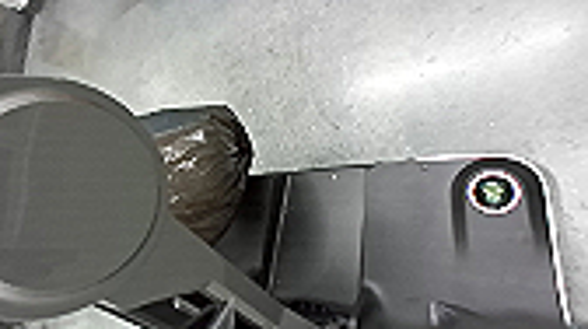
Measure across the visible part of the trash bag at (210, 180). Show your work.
Physical size ≈ 19.5 cm
Edge pixels: (196, 109), (221, 232)
Size in pixels = √((221 − 196)² + (232 − 109)²) = 126 px
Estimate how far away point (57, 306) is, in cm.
20.8
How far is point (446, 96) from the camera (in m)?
0.725
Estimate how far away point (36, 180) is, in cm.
19.8
